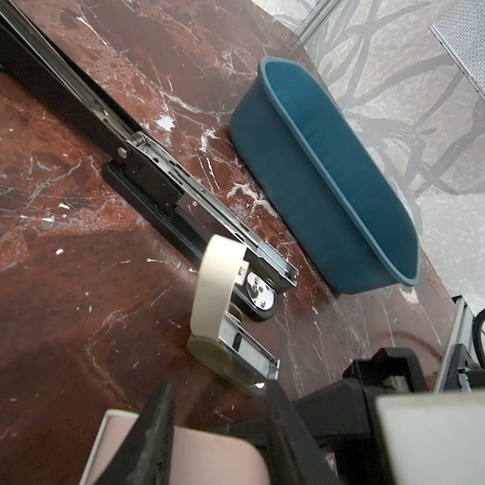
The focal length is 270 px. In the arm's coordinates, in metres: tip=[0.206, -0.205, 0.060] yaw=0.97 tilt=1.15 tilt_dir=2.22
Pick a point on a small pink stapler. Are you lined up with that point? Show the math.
Small pink stapler: at (200, 453)
Where the gripper would land if lowered vertically: (146, 409)
Gap right in the image ≈ -0.005 m, after correcting for the viewing angle (in raw pixels, the point is right of the landing spot)
Gap up in the image ≈ -0.013 m
Image right, in the arm's axes = (cos(yaw), sin(yaw)) = (cos(0.97), sin(0.97)) = (0.565, 0.825)
Image up, in the arm's axes = (-sin(yaw), cos(yaw)) = (-0.825, 0.565)
Move = gap right × image right + gap up × image up = -0.005 × (0.565, 0.825) + (-0.013) × (-0.825, 0.565) = (0.008, -0.011) m
Goal = tip + move = (0.206, -0.205) + (0.008, -0.011) = (0.214, -0.216) m
Distance to move = √(0.008² + (-0.011)²) = 0.014 m
Lined up (within 0.02 m)? 0.014 < 0.02, so yes
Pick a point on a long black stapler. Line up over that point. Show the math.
Long black stapler: at (83, 117)
Where the gripper would land if lowered vertically: (146, 409)
Gap right in the image ≈ -0.069 m
Gap up in the image ≈ 0.134 m
Image right, in the arm's axes = (cos(yaw), sin(yaw)) = (cos(0.97), sin(0.97)) = (0.565, 0.825)
Image up, in the arm's axes = (-sin(yaw), cos(yaw)) = (-0.825, 0.565)
Move = gap right × image right + gap up × image up = -0.069 × (0.565, 0.825) + 0.134 × (-0.825, 0.565) = (-0.150, 0.019) m
Goal = tip + move = (0.206, -0.205) + (-0.150, 0.019) = (0.056, -0.186) m
Distance to move = √((-0.150)² + 0.019²) = 0.151 m
Lined up before the move (within 0.02 m)? 0.151 ≥ 0.02, so no
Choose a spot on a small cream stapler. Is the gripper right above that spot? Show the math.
Small cream stapler: at (216, 302)
Where the gripper would land if lowered vertically: (146, 409)
Gap right in the image ≈ 0.005 m
Gap up in the image ≈ 0.036 m
Image right, in the arm's axes = (cos(yaw), sin(yaw)) = (cos(0.97), sin(0.97)) = (0.565, 0.825)
Image up, in the arm's axes = (-sin(yaw), cos(yaw)) = (-0.825, 0.565)
Move = gap right × image right + gap up × image up = 0.005 × (0.565, 0.825) + 0.036 × (-0.825, 0.565) = (-0.027, 0.024) m
Goal = tip + move = (0.206, -0.205) + (-0.027, 0.024) = (0.179, -0.181) m
Distance to move = √((-0.027)² + 0.024²) = 0.036 m
Lined up (within 0.02 m)? 0.036 ≥ 0.02, so no
